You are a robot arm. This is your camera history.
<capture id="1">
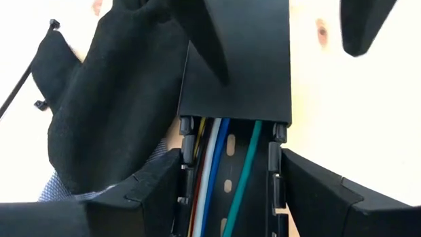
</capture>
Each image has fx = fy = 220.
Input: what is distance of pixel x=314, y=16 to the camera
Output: 0.169m
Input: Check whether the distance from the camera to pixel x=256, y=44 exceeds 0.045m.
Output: yes
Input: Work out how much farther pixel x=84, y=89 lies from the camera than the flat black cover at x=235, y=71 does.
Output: 0.042m
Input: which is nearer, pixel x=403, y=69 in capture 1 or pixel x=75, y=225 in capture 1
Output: pixel x=75, y=225 in capture 1
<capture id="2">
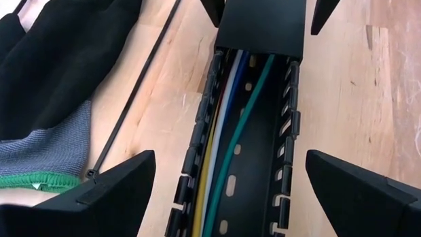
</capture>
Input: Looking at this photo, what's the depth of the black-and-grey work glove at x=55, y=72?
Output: 0.172m
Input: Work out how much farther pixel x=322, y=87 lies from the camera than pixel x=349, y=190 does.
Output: 0.091m
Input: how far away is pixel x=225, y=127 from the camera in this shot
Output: 0.154m
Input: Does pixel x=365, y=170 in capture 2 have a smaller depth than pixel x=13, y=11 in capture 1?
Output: yes
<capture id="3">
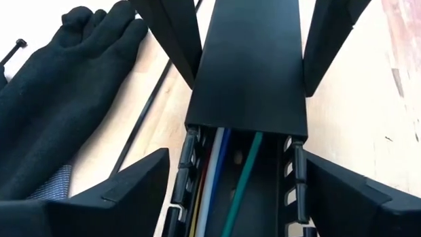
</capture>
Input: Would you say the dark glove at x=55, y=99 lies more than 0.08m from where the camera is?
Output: yes
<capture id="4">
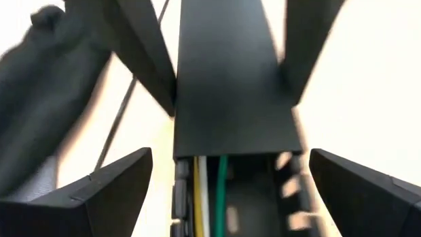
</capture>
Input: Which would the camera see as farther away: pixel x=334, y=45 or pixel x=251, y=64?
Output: pixel x=334, y=45
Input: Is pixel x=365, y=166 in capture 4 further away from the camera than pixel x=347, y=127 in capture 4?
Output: no
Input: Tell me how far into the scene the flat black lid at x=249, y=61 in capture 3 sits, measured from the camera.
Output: 0.105m
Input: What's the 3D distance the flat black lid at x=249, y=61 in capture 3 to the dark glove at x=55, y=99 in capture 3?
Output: 0.141m
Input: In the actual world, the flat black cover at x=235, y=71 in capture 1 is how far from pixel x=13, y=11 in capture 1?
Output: 0.224m
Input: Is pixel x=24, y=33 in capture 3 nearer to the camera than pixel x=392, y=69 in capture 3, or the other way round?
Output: pixel x=392, y=69 in capture 3
